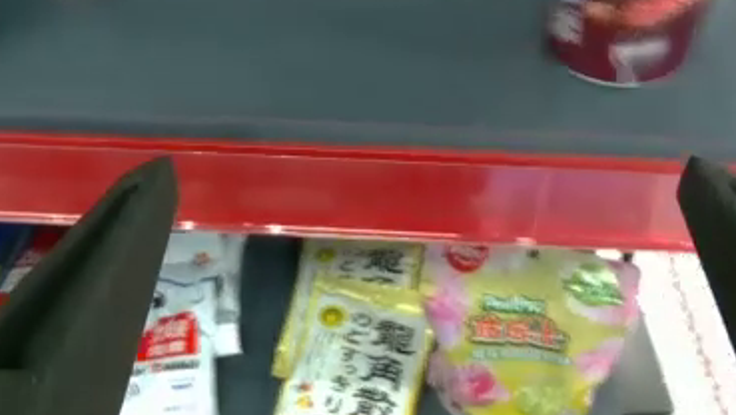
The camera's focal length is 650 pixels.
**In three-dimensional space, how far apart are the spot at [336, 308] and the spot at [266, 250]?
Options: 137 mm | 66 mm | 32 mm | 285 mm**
137 mm

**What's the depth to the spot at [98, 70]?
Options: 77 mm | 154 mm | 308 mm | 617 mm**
308 mm

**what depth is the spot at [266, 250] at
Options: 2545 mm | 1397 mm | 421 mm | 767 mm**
767 mm

